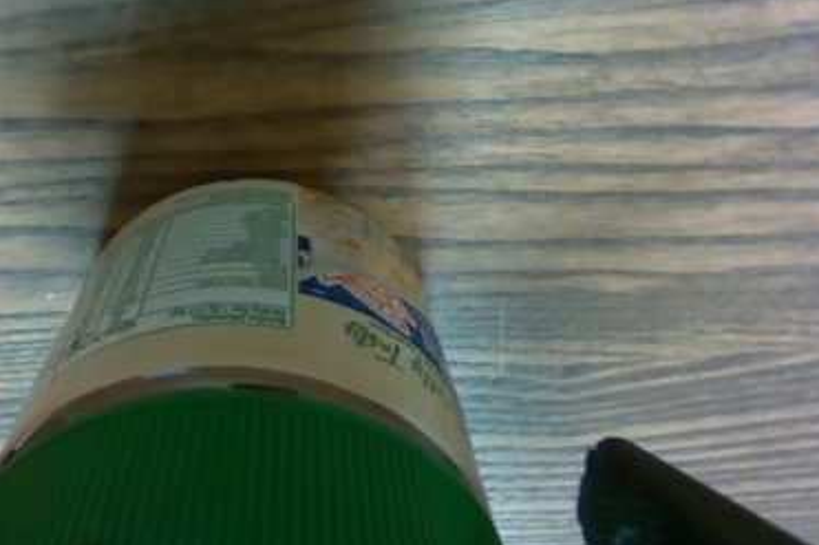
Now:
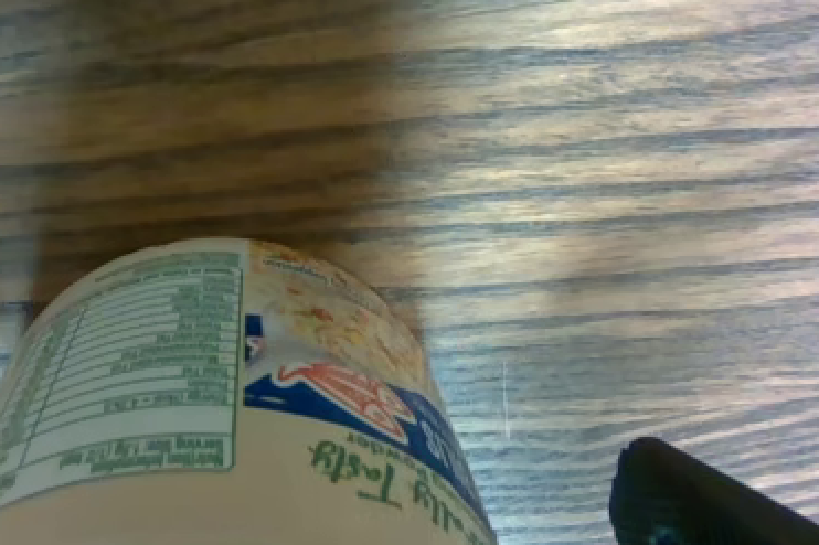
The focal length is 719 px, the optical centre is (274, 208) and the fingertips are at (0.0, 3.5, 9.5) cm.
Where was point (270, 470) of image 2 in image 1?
[318, 332]
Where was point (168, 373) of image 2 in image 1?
[244, 266]
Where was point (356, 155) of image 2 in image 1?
[394, 127]
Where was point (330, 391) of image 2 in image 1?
[358, 293]
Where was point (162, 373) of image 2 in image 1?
[239, 266]
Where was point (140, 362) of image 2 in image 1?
[221, 258]
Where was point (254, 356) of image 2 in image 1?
[305, 263]
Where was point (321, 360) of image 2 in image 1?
[352, 273]
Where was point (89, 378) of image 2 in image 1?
[183, 265]
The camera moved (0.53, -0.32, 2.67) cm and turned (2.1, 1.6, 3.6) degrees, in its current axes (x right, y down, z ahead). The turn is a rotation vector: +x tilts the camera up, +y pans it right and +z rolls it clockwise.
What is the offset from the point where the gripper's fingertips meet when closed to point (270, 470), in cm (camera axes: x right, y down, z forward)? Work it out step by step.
In image 1: (318, 332)
Lens distortion: small
Corrected for the turn = (318, 332) rotated by (-2.1, -1.6, -3.6) degrees = (307, 357)
Shift in y = 357 - 470 = -113 px
Pixels from centre = 357 - 208 = 149 px
Depth = (focal length * move down - pixels from centre * move ahead) / shift = (719 * (-0.32) - 149 * 2.67) / (-113) = (-230.08 - 397.83) / (-113) = -627.91 / (-113) = 5.6 cm
Right of the camera = (x - centre x) * depth / focal length = (270 - 274) * 5.6 / 719 = 0.0 cm
Down from the camera = (y - centre y) * depth / focal length = (470 - 208) * 5.6 / 719 = 2.0 cm
Offset = (right, down, depth) - fingertips = (0.0, 2.0, 5.6) - (0.0, 3.5, 9.5) = (0.0, -1.5, -3.9) cm
Between the fingers? no
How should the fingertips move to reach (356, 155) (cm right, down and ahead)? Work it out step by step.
In image 1: (394, 127)
Lens distortion: small
Corrected for the turn = (394, 127) rotated by (-2.1, -1.6, -3.6) degrees = (369, 147)
Shift in x = 369 - 356 = 13 px
Pixels from centre = 369 - 274 = 95 px
Depth = (focal length * move right - pixels from centre * move ahead) / shift = (719 * 0.53 - 95 * 2.67) / 13 = (381.07 - 253.65) / 13 = 127.42 / 13 = 9.8 cm
Right of the camera = (x - centre x) * depth / focal length = (356 - 274) * 9.8 / 719 = 1.1 cm
Down from the camera = (y - centre y) * depth / focal length = (155 - 208) * 9.8 / 719 = -0.7 cm
Offset = (right, down, depth) - fingertips = (1.1, -0.7, 9.8) - (0.0, 3.5, 9.5) = (1.1, -4.2, 0.3) cm
Between the fingers? no
